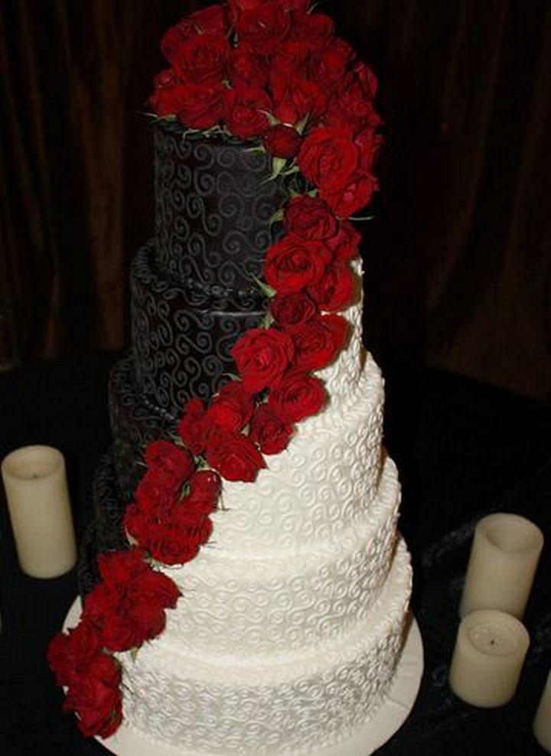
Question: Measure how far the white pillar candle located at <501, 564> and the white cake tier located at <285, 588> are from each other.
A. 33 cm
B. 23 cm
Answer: A

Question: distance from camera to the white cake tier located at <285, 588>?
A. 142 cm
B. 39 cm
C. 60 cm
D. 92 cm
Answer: A

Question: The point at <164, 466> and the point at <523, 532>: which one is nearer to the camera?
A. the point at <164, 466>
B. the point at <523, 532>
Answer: A

